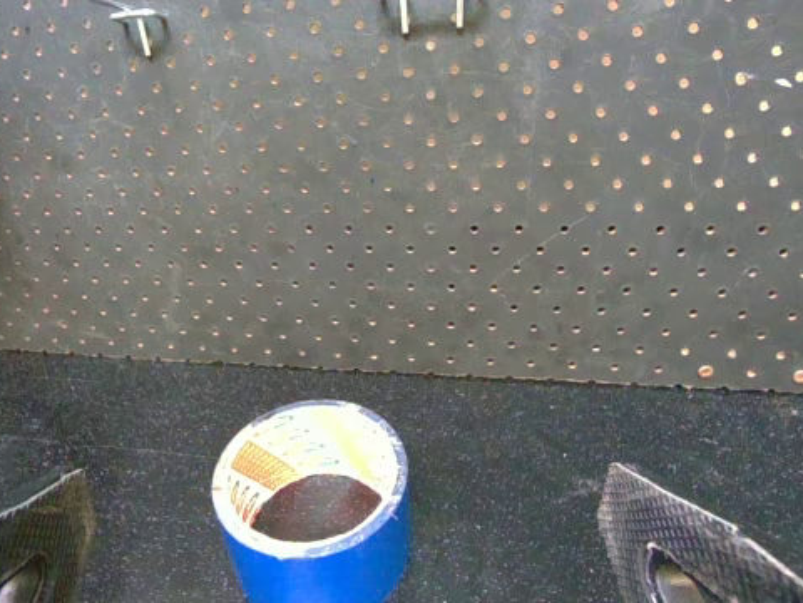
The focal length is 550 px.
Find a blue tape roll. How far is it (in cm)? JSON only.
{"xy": [343, 568], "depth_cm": 21.5}
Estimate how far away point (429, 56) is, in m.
0.298
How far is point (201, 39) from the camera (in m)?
0.320
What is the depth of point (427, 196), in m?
0.331
